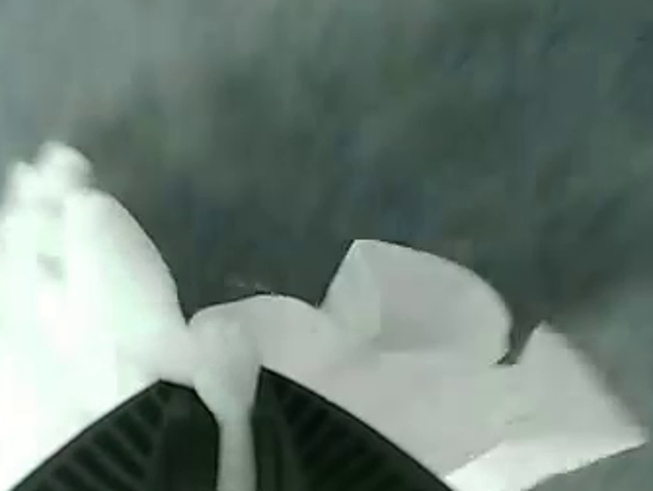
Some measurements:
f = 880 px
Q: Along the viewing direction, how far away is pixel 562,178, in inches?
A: 10.4 inches
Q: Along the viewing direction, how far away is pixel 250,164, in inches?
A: 11.7 inches
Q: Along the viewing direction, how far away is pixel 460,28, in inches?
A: 10.8 inches
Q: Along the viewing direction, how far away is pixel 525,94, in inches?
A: 10.6 inches
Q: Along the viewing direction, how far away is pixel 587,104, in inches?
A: 10.4 inches
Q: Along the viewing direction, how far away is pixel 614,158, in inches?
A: 10.3 inches
